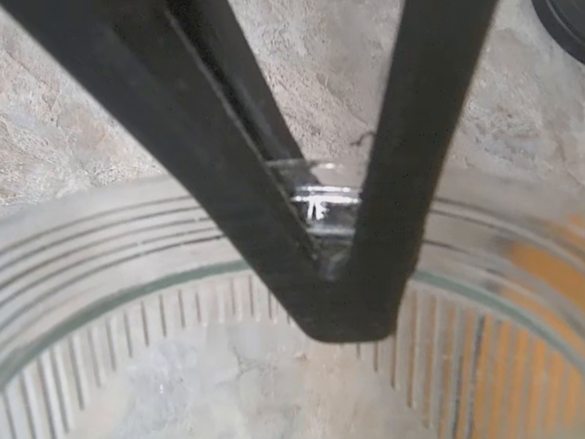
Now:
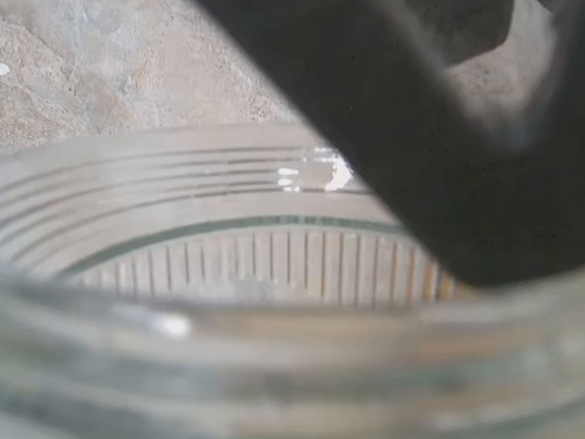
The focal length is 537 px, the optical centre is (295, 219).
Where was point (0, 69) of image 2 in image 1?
out of view
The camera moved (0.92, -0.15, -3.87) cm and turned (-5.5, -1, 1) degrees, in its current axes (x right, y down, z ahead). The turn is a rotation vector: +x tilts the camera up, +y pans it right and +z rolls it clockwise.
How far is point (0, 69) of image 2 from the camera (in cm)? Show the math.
Same point in image 1: out of view, so can't triangulate
Estimated depth: about 30.6 cm
